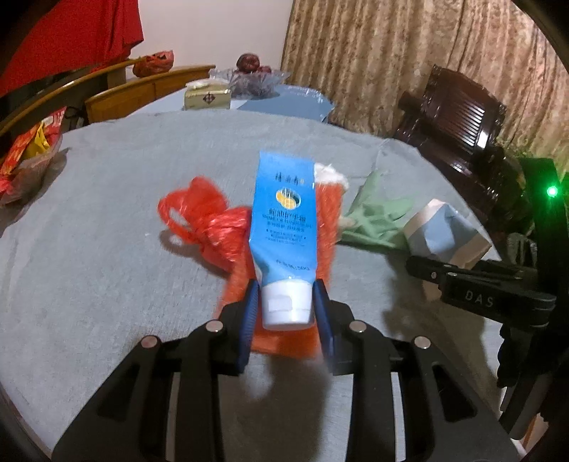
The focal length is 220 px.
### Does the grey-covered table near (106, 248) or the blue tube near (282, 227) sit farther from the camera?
grey-covered table

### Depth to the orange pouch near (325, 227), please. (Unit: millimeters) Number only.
152

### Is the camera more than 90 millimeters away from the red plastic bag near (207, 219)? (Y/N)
Y

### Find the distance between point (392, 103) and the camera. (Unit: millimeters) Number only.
1596

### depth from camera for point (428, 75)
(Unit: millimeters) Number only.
1166

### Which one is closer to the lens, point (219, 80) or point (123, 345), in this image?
point (123, 345)

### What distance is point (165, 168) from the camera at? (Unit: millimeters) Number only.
261

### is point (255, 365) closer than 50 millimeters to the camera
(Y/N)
N

